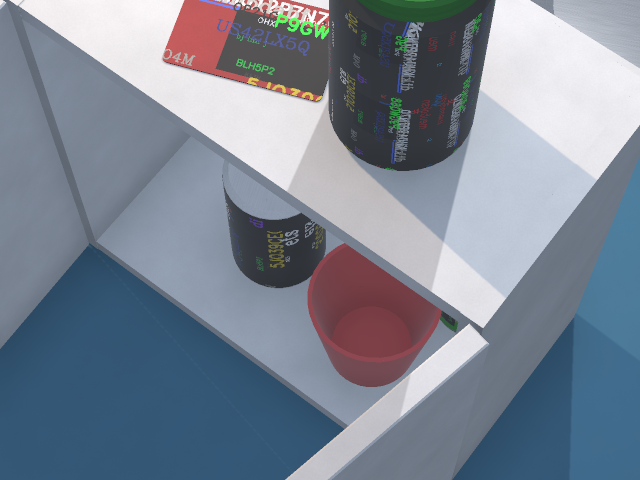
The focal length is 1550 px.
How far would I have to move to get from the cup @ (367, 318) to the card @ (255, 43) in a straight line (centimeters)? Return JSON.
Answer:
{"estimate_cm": 31.0}
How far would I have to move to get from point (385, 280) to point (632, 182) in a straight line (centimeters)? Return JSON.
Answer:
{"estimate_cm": 21.5}
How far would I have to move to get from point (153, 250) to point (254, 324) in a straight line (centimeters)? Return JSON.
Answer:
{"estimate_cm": 9.1}
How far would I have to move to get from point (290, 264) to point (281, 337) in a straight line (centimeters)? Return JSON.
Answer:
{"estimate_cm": 5.7}
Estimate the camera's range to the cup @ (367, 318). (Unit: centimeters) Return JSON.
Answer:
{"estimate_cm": 106.3}
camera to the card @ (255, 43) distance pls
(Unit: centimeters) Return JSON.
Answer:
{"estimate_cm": 80.3}
